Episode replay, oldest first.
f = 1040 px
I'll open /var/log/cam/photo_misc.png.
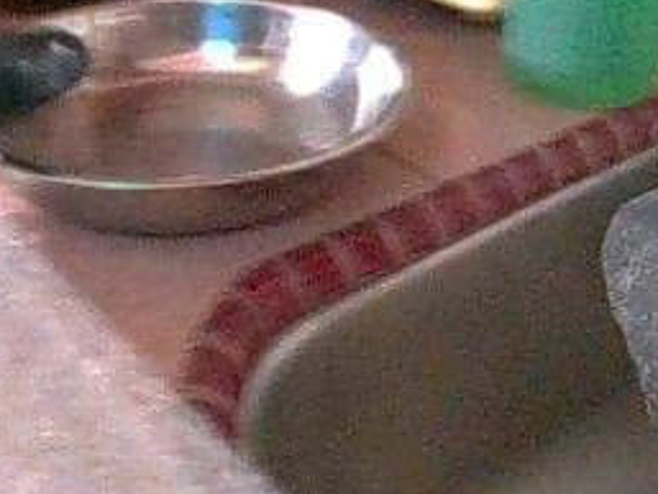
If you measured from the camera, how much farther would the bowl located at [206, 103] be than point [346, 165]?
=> approximately 0.065 m
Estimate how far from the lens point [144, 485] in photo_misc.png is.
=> approximately 0.207 m
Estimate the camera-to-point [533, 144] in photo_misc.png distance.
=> approximately 0.376 m
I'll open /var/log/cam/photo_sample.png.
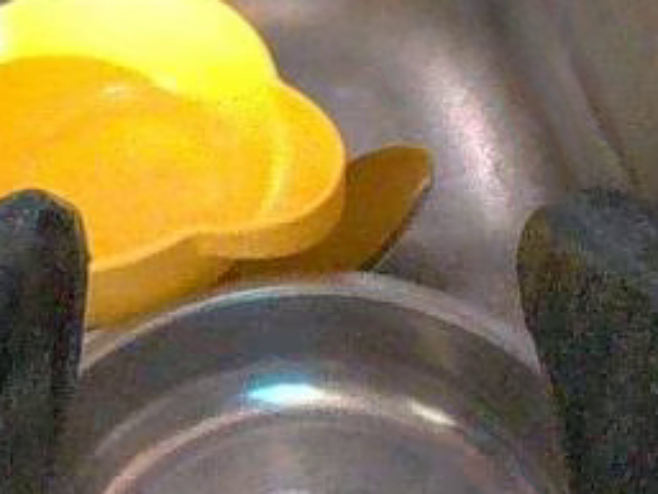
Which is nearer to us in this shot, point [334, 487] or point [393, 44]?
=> point [334, 487]
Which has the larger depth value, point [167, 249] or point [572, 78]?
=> point [167, 249]
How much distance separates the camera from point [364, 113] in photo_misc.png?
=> approximately 0.340 m
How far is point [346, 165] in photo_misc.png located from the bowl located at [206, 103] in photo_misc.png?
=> approximately 0.088 m
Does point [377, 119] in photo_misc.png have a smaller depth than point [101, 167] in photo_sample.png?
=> no
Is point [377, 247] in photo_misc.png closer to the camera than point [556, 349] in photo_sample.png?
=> no
